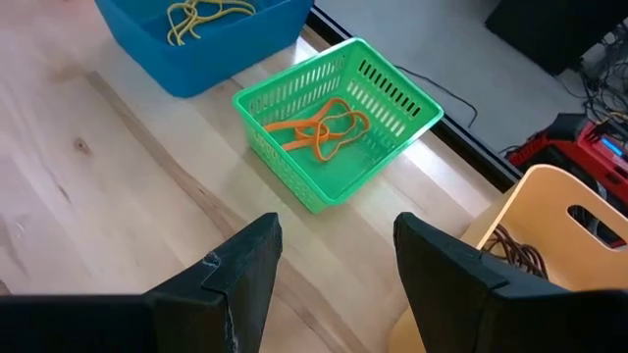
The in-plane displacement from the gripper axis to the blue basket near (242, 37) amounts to 0.073 metres left and 0.069 metres up.
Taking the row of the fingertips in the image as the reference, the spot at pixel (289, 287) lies below it.
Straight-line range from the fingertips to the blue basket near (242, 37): 0.234 metres.
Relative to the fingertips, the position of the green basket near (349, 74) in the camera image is higher.
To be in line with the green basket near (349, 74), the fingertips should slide 0.027 metres right.
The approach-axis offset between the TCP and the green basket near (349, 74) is 0.242 metres.
